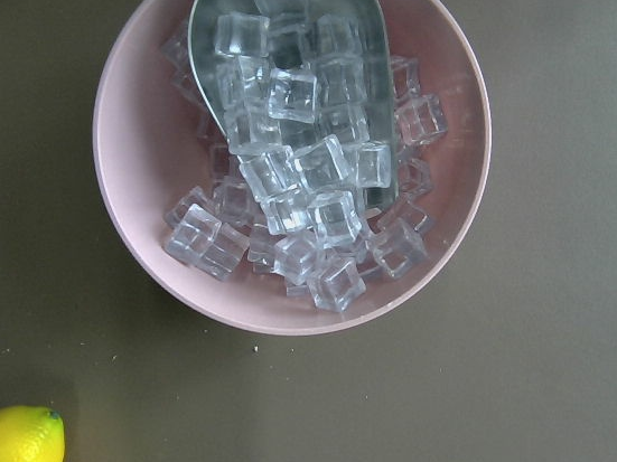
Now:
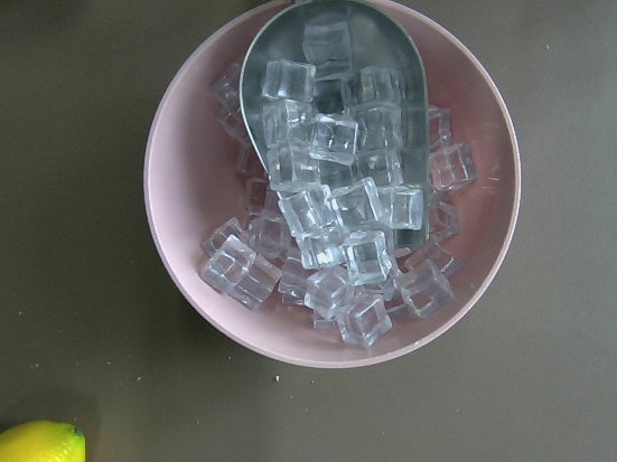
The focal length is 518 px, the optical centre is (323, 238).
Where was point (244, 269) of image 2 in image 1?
[209, 239]
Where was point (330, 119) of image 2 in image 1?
[287, 74]
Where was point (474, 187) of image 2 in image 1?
[445, 140]
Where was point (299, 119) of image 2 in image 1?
[255, 76]
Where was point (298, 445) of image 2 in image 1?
[281, 414]
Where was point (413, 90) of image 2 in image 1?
[374, 39]
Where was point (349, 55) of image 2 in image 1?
[305, 4]
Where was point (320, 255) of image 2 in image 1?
[286, 220]
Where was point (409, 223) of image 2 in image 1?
[377, 181]
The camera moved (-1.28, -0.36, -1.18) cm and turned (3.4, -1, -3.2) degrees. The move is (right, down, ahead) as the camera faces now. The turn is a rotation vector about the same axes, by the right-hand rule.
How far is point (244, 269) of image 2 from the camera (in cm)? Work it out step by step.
Same point in image 1: (209, 239)
Lens distortion: small
Without the rotation = (209, 239) rotated by (-3.4, 1, 3.2) degrees = (218, 264)
Parallax in x = 218 - 244 = -26 px
Pixels from centre = 218 - 323 = -105 px
Depth = (focal length · move right - pixels from centre · move ahead) / parallax = (518 · (-1.28) - (-105) · (-1.18)) / (-26) = (-663.04 - 123.9) / (-26) = -786.94 / (-26) = 30.3 cm
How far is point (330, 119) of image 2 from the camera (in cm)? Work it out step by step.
Same point in image 1: (287, 74)
Lens distortion: small
Without the rotation = (287, 74) rotated by (-3.4, 1, 3.2) degrees = (305, 106)
Parallax in x = 305 - 330 = -25 px
Pixels from centre = 305 - 323 = -18 px
Depth = (focal length · move right - pixels from centre · move ahead) / parallax = (518 · (-1.28) - (-18) · (-1.18)) / (-25) = (-663.04 - 21.24) / (-25) = -684.28 / (-25) = 27.4 cm
